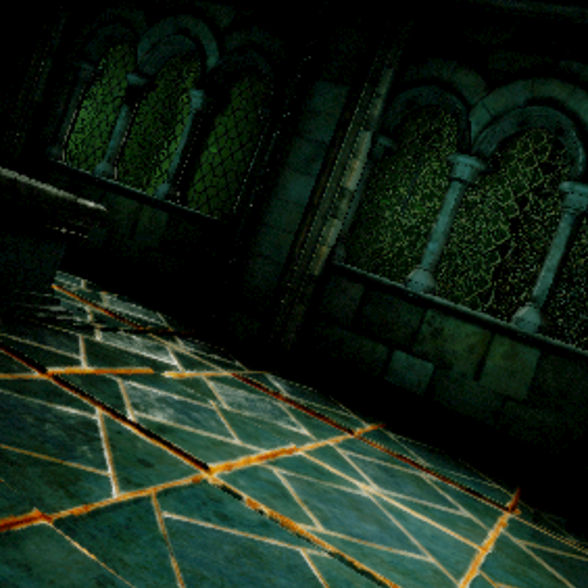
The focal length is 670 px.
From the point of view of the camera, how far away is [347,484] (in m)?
3.87

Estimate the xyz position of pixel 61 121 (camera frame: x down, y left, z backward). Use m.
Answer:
(-2.15, 2.92, -7.96)

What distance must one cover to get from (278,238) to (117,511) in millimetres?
4060

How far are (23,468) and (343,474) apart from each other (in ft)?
6.84

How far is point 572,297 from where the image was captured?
15439mm

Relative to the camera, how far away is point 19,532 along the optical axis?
6.64 feet

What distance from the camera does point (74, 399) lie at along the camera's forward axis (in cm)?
342

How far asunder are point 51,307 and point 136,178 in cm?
4864

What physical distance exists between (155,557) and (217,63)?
590 centimetres

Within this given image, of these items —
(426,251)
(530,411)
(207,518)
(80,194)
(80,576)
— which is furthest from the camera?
(80,194)

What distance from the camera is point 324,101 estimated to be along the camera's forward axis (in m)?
6.23

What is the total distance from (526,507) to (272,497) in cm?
271

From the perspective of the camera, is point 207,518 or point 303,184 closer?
point 207,518

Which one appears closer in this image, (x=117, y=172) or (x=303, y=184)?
(x=303, y=184)

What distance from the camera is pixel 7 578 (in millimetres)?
1787

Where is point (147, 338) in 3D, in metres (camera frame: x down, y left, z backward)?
(0.38, 1.30, -5.70)

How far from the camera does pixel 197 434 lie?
3569mm

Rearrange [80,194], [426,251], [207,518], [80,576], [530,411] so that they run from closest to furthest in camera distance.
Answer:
[80,576]
[207,518]
[530,411]
[426,251]
[80,194]

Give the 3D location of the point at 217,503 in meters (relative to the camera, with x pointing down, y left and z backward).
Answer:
(0.91, 0.35, -2.93)

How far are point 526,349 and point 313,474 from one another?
266cm

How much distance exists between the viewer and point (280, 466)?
3.72 metres

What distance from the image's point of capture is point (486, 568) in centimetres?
334
